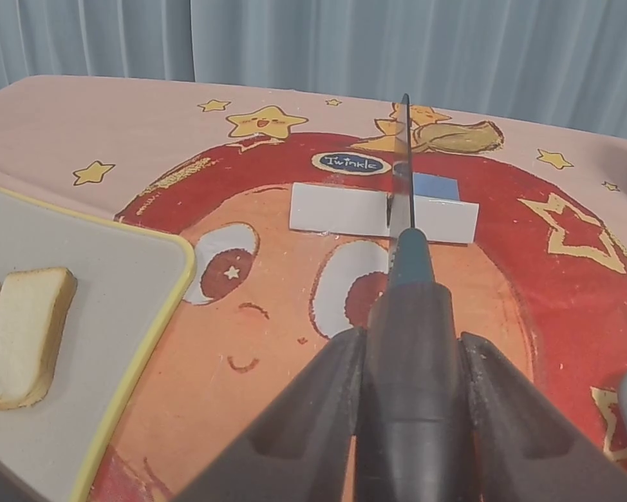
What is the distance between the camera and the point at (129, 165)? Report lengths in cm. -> The camera is 27.4 cm from the point at (129, 165).
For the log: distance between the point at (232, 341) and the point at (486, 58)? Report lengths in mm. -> Roughly 868 mm in a straight line.
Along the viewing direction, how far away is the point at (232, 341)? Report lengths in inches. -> It's about 6.5 in away.
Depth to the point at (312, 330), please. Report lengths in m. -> I'd estimate 0.166 m.
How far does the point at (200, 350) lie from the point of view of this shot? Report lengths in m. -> It's about 0.161 m away.
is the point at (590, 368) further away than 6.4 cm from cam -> yes
